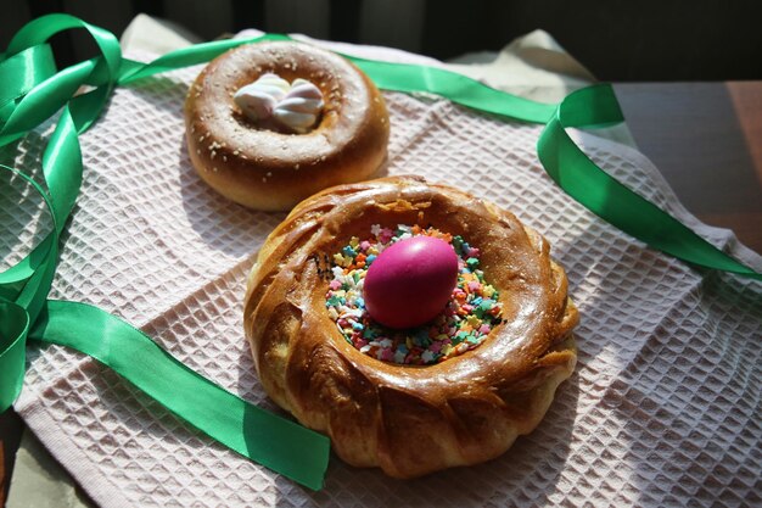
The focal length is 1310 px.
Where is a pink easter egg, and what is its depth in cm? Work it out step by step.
Pixel: (410, 282)
Opposite edges: (370, 316), (452, 246)
Apparent span = sqrt((452 - 370)^2 + (316 - 246)^2) = 108 px
Physical span: about 5.7 cm
Depth = focal length * physical span / apparent span = 1310 * 5.7 / 108 = 69.1 cm
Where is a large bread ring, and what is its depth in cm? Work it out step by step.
Pixel: (397, 392)
Opposite edges: (246, 295), (570, 373)
Apparent span = sqrt((570 - 246)^2 + (373 - 295)^2) = 333 px
Physical span: about 17.7 cm
Depth = focal length * physical span / apparent span = 1310 * 17.7 / 333 = 69.6 cm
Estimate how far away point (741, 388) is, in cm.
74.4
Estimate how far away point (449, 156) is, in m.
0.87
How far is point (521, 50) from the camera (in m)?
0.98
